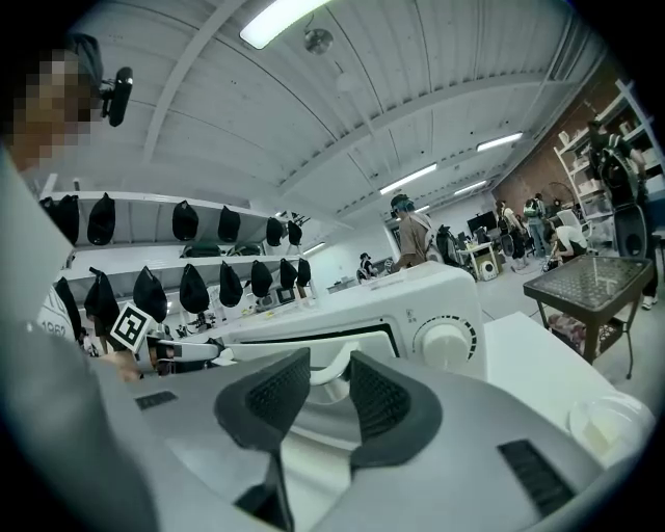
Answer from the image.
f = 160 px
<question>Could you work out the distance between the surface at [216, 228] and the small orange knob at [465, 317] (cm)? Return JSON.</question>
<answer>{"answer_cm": null}</answer>
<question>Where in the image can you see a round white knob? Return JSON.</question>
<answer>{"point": [446, 340]}</answer>
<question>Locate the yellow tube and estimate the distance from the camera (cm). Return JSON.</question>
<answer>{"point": null, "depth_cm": null}</answer>
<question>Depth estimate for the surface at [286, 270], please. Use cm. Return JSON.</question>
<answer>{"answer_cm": 126.1}</answer>
